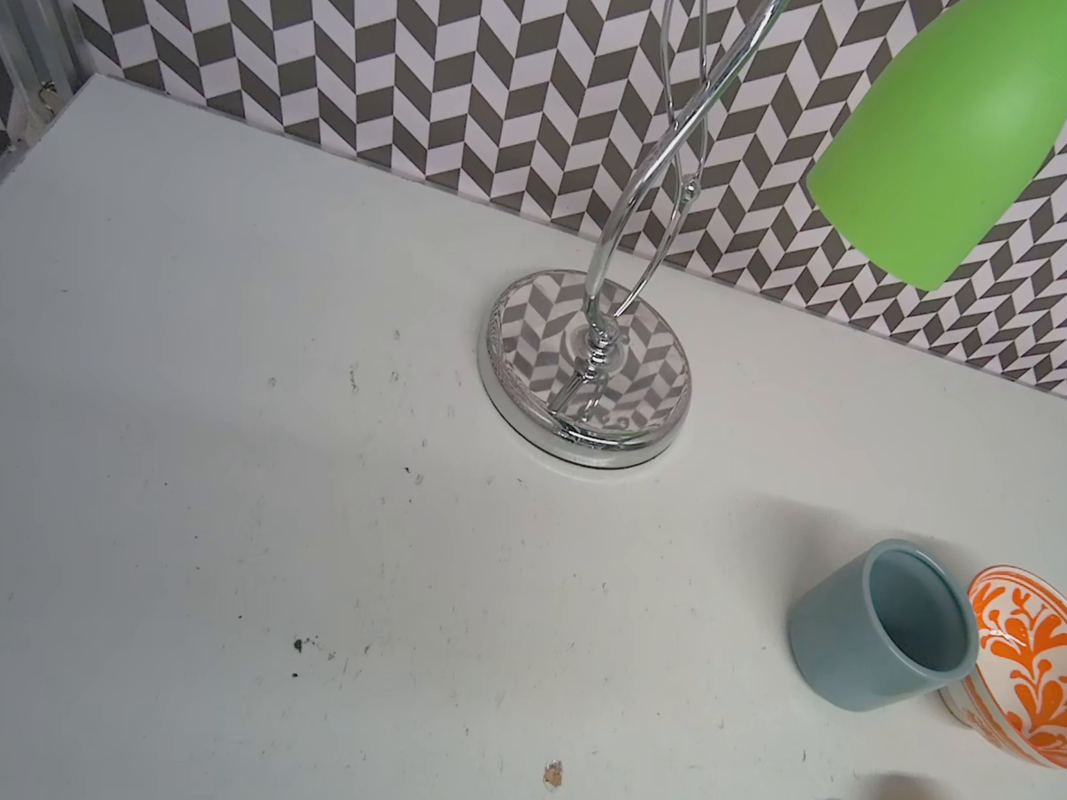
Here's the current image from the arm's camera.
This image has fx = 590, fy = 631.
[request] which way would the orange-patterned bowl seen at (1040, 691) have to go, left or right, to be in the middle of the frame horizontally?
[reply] left
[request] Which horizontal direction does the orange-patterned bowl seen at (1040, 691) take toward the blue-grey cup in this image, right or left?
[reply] left
